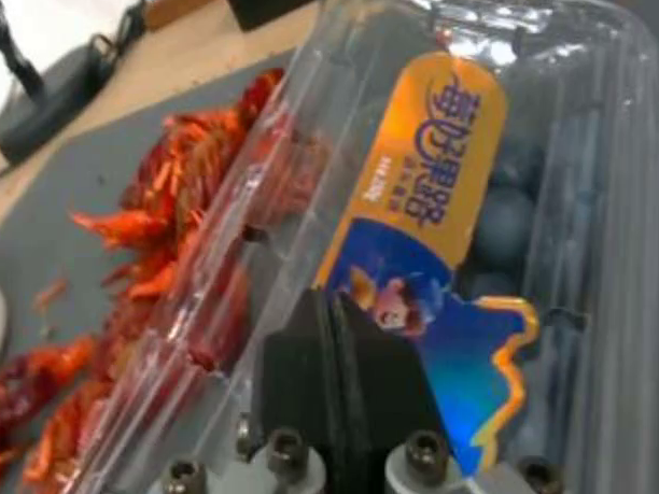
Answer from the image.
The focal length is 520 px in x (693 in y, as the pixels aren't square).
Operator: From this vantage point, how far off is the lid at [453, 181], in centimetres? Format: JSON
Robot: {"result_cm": 16.5}
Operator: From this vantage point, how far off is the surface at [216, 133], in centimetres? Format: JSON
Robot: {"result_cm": 26.4}
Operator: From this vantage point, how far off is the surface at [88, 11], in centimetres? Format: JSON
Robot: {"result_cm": 65.8}
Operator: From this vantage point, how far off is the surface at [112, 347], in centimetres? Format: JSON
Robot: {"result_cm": 20.8}
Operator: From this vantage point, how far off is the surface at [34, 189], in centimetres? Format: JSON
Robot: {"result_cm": 45.6}
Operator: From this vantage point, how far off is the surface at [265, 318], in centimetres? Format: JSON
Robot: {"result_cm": 20.8}
